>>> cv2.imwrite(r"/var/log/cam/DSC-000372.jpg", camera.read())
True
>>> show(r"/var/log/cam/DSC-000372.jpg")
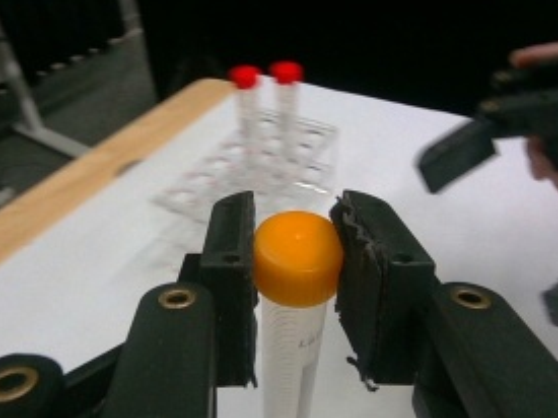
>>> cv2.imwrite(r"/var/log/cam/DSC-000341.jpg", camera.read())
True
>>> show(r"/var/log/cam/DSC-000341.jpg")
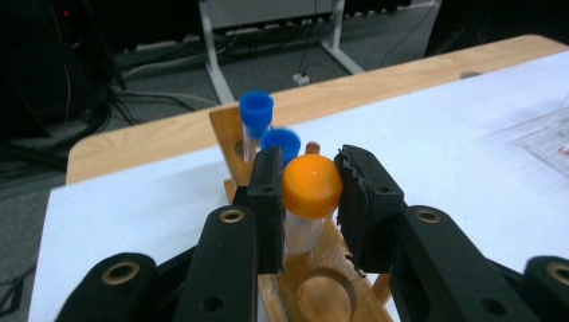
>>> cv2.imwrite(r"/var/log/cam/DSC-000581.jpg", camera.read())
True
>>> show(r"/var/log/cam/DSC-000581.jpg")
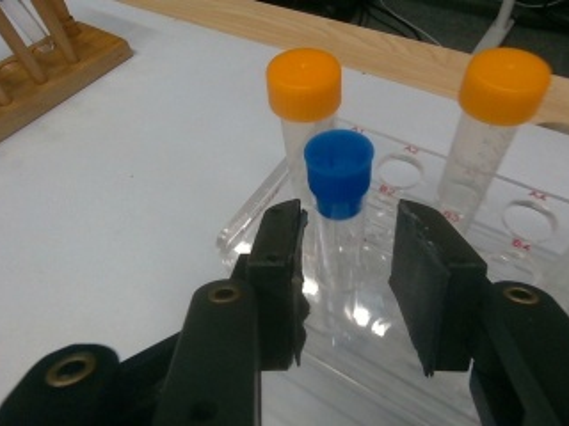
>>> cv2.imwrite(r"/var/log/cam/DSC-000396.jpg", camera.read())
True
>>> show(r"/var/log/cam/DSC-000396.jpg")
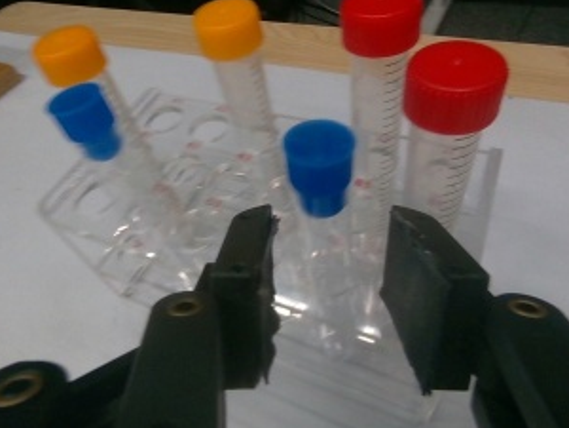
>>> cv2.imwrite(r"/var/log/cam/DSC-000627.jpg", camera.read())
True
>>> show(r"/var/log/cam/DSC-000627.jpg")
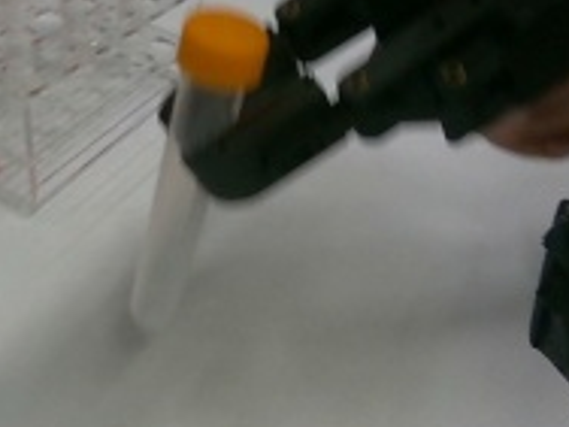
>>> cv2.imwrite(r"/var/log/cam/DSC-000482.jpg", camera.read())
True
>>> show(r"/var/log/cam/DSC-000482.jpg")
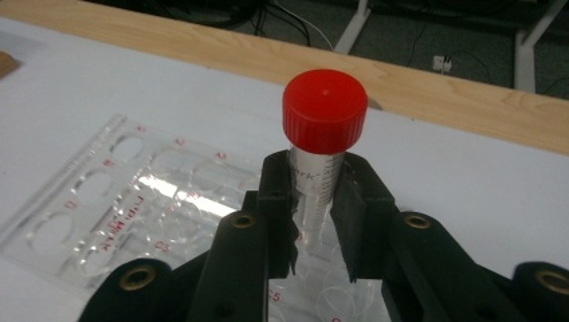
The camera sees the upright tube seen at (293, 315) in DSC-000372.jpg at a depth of 9.5 centimeters.
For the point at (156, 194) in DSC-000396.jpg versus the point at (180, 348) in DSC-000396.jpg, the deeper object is the point at (156, 194) in DSC-000396.jpg.
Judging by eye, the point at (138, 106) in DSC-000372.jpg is 190.7 centimeters from the camera.
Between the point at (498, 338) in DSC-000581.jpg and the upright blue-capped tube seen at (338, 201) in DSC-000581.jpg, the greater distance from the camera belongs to the upright blue-capped tube seen at (338, 201) in DSC-000581.jpg.
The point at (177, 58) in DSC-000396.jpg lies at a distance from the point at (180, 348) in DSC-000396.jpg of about 33.8 centimeters.
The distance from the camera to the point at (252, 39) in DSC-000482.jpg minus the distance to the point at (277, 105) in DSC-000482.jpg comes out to 9.8 centimeters.
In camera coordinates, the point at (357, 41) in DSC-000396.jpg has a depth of 10.7 centimeters.
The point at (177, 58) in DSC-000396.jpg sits 35.3 centimeters from the camera.
